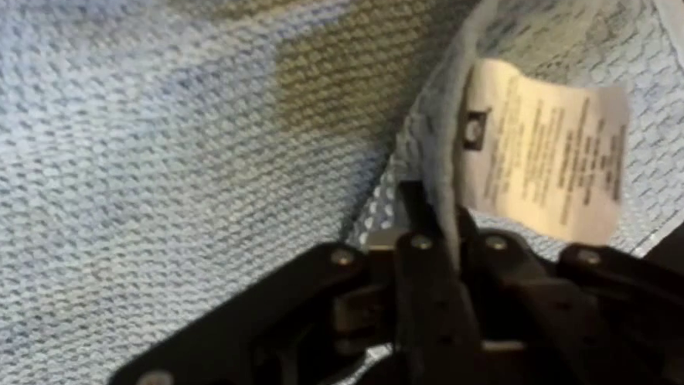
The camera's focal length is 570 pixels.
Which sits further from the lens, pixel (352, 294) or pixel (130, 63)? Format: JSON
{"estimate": "pixel (130, 63)"}
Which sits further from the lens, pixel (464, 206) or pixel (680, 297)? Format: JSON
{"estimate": "pixel (464, 206)"}
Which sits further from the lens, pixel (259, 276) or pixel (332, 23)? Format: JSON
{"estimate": "pixel (259, 276)"}
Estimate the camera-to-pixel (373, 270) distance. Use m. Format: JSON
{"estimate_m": 0.128}
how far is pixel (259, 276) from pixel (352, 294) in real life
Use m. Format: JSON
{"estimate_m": 0.090}
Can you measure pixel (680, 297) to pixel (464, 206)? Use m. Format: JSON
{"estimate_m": 0.055}
